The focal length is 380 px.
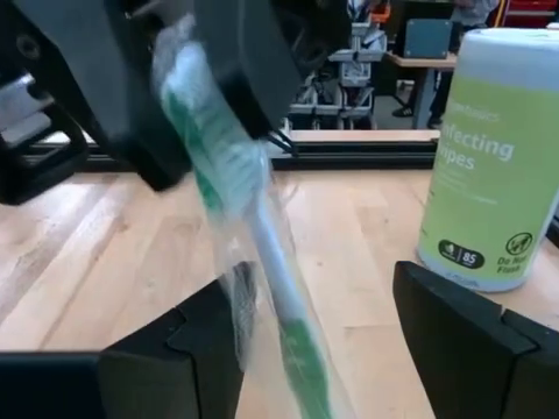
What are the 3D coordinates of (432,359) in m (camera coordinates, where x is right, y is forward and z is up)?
(0.034, 0.083, -0.034)

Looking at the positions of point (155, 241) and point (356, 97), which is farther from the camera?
point (356, 97)

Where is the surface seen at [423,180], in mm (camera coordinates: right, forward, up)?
(209, 540, 41)

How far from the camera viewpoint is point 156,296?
13.34 inches

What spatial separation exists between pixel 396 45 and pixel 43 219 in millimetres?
1976

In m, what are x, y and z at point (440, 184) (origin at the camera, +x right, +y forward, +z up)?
(0.143, 0.330, 0.022)

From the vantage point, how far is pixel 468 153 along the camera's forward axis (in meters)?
0.295

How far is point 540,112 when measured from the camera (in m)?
0.255

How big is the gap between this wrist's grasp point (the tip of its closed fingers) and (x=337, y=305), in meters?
0.231

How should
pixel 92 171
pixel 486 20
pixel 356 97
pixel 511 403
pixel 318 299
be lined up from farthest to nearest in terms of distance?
pixel 486 20 > pixel 356 97 > pixel 92 171 > pixel 318 299 > pixel 511 403

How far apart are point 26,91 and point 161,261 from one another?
0.284 metres

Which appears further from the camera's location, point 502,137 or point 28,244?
point 28,244

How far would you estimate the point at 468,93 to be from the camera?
0.283 metres

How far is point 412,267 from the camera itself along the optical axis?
0.100 meters

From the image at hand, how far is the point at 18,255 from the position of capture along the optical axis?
15.35 inches

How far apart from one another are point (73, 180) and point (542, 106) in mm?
558

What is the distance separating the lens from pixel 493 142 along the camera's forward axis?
0.277 metres

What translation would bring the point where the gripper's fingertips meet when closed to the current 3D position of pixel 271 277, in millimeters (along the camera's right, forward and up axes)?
(-14, -44, 7)

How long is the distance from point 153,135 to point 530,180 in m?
0.307

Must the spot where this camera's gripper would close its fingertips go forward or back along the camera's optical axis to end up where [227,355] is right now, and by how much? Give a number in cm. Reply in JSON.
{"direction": "back", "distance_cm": 3.2}

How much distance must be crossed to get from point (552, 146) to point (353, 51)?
1843mm

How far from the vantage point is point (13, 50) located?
0.095m

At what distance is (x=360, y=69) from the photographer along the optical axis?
1.986 metres

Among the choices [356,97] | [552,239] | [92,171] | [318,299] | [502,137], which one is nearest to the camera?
[502,137]

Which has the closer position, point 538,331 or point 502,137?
point 538,331

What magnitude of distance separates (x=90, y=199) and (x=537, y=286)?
0.521m

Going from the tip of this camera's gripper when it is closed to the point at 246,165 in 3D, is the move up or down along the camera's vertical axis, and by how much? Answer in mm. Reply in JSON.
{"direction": "up", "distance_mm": 26}
